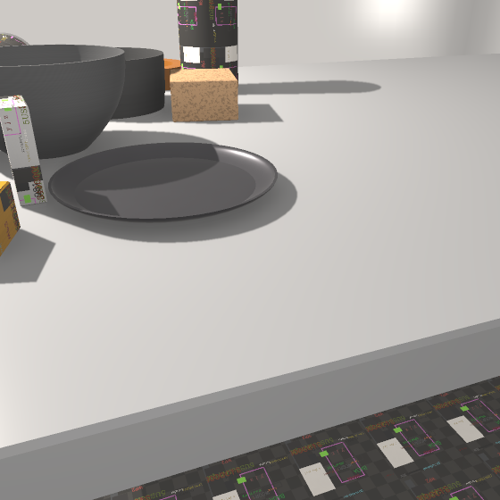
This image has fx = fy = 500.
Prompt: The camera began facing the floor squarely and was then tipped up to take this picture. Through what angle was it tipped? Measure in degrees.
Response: 62 deg

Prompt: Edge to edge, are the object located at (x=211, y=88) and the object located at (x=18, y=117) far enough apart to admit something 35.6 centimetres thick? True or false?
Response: False

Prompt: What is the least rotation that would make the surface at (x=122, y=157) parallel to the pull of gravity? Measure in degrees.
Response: 63 deg

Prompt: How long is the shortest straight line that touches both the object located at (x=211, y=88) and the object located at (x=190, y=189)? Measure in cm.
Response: 10.1 centimetres

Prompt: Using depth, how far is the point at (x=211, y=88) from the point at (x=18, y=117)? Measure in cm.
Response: 21.6 centimetres

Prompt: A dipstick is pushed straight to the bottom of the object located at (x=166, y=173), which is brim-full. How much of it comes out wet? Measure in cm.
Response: 0.7 centimetres

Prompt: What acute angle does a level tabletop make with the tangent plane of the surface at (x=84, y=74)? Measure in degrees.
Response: 86 deg

